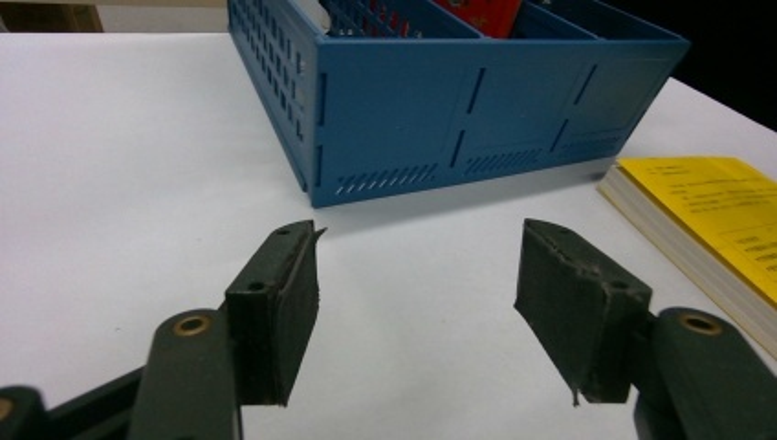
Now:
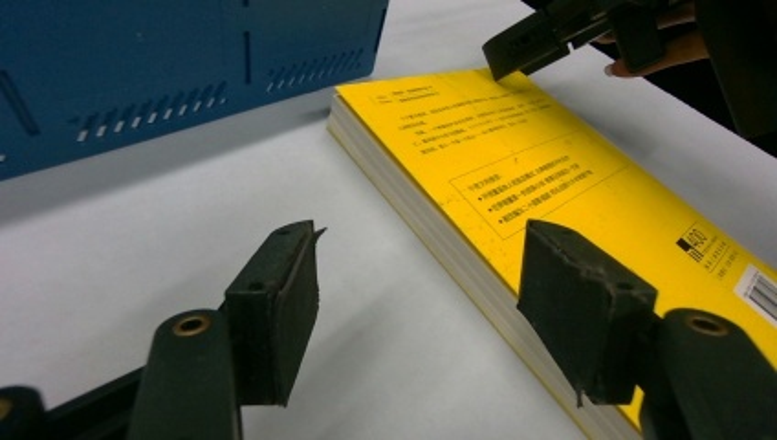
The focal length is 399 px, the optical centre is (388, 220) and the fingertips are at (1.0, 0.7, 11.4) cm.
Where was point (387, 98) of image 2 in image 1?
[653, 170]
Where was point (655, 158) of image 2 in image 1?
out of view
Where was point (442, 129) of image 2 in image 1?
[701, 198]
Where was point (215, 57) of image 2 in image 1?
[544, 133]
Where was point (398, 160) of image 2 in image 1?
[674, 214]
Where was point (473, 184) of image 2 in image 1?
[738, 239]
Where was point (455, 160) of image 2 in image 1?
[718, 221]
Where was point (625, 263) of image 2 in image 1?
out of view
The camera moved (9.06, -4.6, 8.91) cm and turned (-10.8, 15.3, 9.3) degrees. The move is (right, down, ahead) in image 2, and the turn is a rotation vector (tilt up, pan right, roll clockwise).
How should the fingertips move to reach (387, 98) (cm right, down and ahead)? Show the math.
Match in image 1: (653, 170)
Lens distortion: small
Without the rotation = (653, 170) rotated by (10.8, -15.3, -9.3) degrees = (513, 71)
Disparity in x = 513 - 387 = 126 px
Pixels from centre = 513 - 388 = 125 px
Depth = (focal length × move right - pixels from centre × move ahead) / disparity = (399 × 9.06 - 125 × 8.91) / 126 = (3614.94 - 1113.75) / 126 = 2501.19 / 126 = 19.9 cm
Right of the camera = (x - centre x) × depth / focal length = (387 - 388) × 19.9 / 399 = 0.0 cm
Down from the camera = (y - centre y) × depth / focal length = (98 - 220) × 19.9 / 399 = -6.1 cm
From the fingertips = (right, down, depth) - fingertips = (0.0, -6.1, 19.9) - (1.0, 0.7, 11.4) = (-1.0, -6.8, 8.5) cm
Would closing now pinch that exact spot? no
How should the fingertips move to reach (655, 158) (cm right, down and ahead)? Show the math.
Match in image 1: out of view, so can't triangulate
Depth ≈ 27.2 cm
Right of the camera ≈ 18.4 cm
Down from the camera ≈ -4.3 cm
From the fingertips = (right, down, depth) - fingertips = (18.4, -4.3, 27.2) - (1.0, 0.7, 11.4) = (17.4, -5.0, 15.8) cm
Would closing now pinch that exact spot? no
